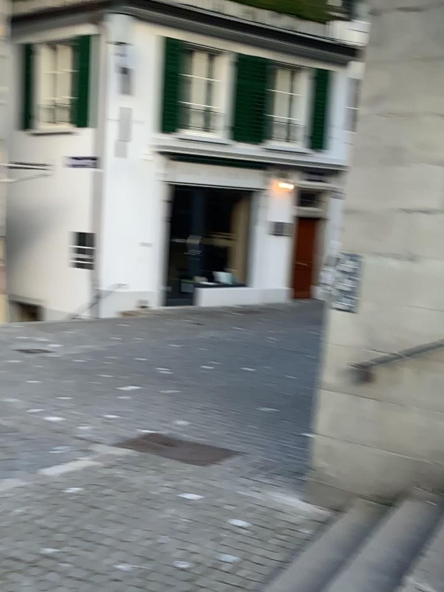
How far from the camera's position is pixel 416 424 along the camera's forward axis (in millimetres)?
4914

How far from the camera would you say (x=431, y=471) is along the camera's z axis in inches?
188

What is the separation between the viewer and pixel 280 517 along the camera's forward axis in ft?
16.1

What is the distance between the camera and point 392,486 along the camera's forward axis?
4896 mm

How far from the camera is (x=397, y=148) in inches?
199

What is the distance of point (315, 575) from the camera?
3801mm

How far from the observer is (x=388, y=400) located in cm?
505

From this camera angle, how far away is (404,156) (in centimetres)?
501

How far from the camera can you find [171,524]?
474 cm
